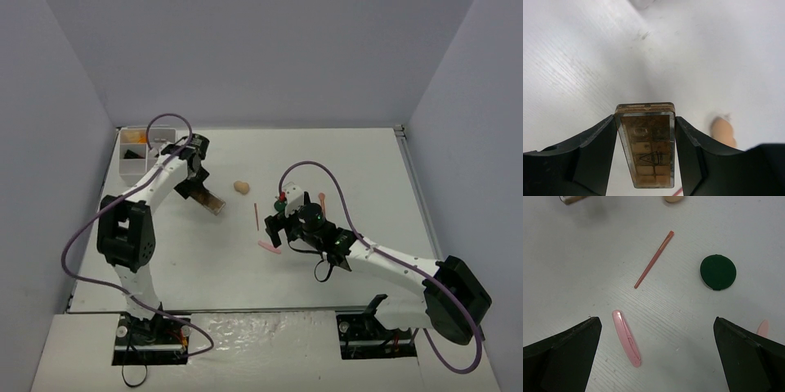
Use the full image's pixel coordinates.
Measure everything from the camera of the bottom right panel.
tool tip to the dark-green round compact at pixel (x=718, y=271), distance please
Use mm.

Estimated at 155 millimetres.

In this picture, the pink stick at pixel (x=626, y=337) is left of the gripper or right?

Easy: left.

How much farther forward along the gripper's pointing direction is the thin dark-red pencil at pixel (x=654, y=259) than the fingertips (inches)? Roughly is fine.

Roughly 5 inches ahead of the tips.

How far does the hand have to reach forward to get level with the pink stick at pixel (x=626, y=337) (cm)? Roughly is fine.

Roughly 4 centimetres.

